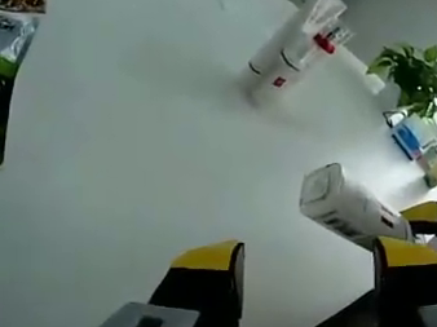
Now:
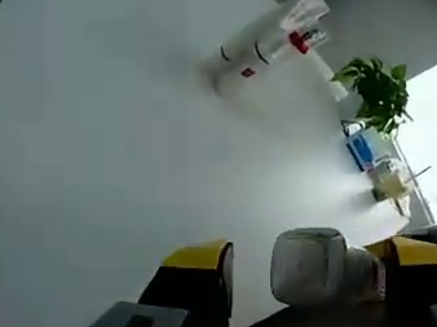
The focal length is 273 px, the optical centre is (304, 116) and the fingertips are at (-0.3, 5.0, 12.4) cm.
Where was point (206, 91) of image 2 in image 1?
[241, 106]
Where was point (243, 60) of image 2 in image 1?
[273, 70]
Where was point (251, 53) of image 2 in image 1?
[280, 62]
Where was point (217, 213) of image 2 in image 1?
[268, 225]
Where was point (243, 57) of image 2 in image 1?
[273, 67]
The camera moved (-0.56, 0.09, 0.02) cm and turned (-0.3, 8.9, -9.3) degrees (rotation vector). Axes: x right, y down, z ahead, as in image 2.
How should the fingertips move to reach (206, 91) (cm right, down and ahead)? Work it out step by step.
Match in image 1: (241, 106)
Lens distortion: small
Without the rotation = (241, 106) rotated by (0.3, -8.9, 9.3) degrees = (197, 90)
Parallax in x = 197 − 206 = -9 px, too small to triangulate
Depth ≈ 33.3 cm
Right of the camera ≈ -12.6 cm
Down from the camera ≈ -3.3 cm
From the fingertips = (right, down, depth) − fingertips = (-12.6, -3.3, 33.3) − (-0.3, 5.0, 12.4) = (-12.3, -8.3, 20.9) cm
Between the fingers? no
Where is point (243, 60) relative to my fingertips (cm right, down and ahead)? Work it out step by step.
Match in image 1: (273, 70)
Lens distortion: small
Without the rotation = (273, 70) rotated by (0.3, -8.9, 9.3) degrees = (237, 59)
Parallax in x = 237 − 243 = -6 px, too small to triangulate
Depth ≈ 34.9 cm
Right of the camera ≈ -8.0 cm
Down from the camera ≈ -7.5 cm
From the fingertips = (right, down, depth) − fingertips = (-8.0, -7.5, 34.9) − (-0.3, 5.0, 12.4) = (-7.7, -12.5, 22.5) cm
Between the fingers? no
